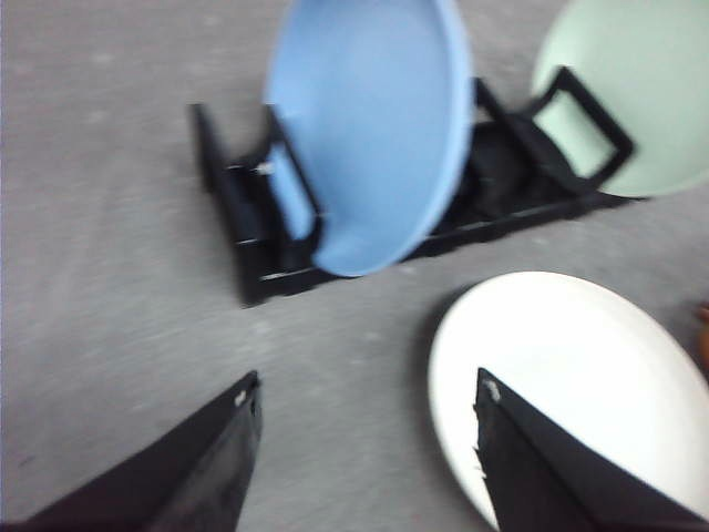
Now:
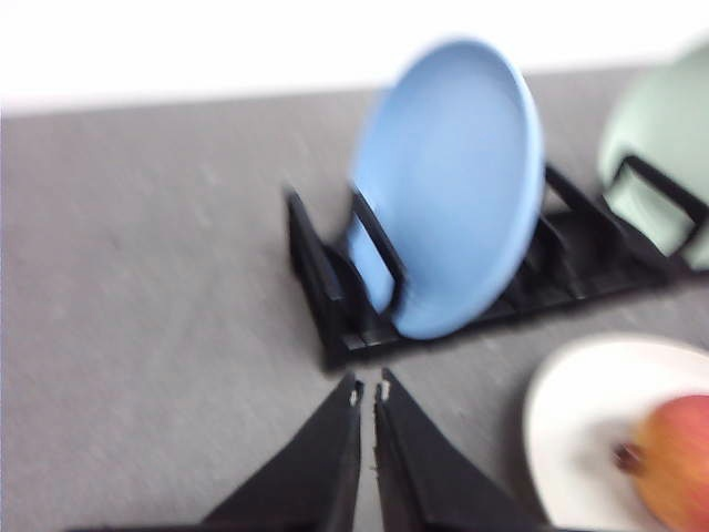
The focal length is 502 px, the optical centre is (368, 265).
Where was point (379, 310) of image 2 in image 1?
[299, 239]
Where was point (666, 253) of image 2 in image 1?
[584, 173]
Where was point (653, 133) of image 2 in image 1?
[593, 44]
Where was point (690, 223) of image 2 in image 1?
[613, 150]
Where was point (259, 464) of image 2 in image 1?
[177, 397]
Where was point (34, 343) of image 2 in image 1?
out of view
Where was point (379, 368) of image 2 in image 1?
[298, 295]
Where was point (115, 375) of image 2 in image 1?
[13, 303]
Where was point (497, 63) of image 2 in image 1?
out of view
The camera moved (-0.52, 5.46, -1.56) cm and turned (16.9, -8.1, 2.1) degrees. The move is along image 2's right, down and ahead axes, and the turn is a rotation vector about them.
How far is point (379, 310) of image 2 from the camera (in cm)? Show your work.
Match in image 1: (299, 239)
Lens distortion: small
With the camera's turn undone = (299, 239) rotated by (-16.9, 8.1, -2.1) degrees = (372, 391)
Parallax in y = 391 - 310 = 81 px
Pixels from centre = 391 - 265 = 126 px
Depth = (focal length · move down - pixels from centre · move ahead) / parallax = (502 · 5.46 - 126 · (-1.56)) / 81 = (2740.92 - (-196.56)) / 81 = 2937.48 / 81 = 36.3 cm
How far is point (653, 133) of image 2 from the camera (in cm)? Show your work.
Match in image 1: (593, 44)
Lens distortion: small
With the camera's turn undone = (593, 44) rotated by (-16.9, 8.1, -2.1) degrees = (655, 186)
Parallax in y = 186 - 133 = 53 px
Pixels from centre = 186 - 265 = -79 px
Depth = (focal length · move down - pixels from centre · move ahead) / parallax = (502 · 5.46 - (-79) · (-1.56)) / 53 = (2740.92 - 123.24) / 53 = 2617.68 / 53 = 49.4 cm
